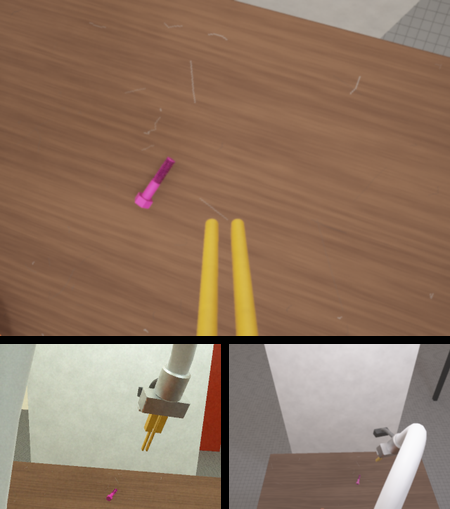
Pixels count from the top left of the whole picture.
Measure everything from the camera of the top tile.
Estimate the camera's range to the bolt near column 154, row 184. 23.5 centimetres
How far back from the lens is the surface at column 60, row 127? 25.3 centimetres
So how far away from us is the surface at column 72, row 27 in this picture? 24.7 centimetres
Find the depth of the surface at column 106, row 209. 25.2 centimetres
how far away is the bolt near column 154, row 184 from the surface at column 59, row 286 13.3 centimetres
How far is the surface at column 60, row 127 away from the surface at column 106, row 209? 8.3 centimetres
